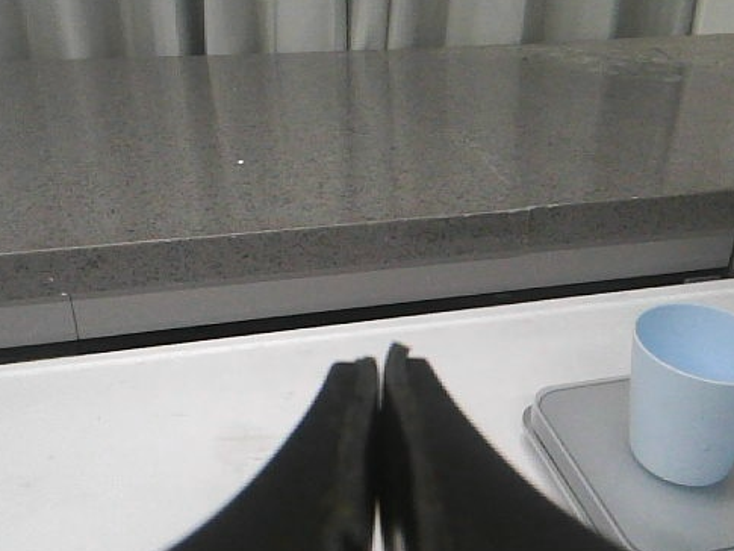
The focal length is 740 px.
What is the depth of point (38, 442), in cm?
50.6
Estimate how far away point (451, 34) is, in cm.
123.6
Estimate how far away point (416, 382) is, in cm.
11.0
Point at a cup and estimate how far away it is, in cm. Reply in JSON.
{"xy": [704, 364], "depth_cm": 42.9}
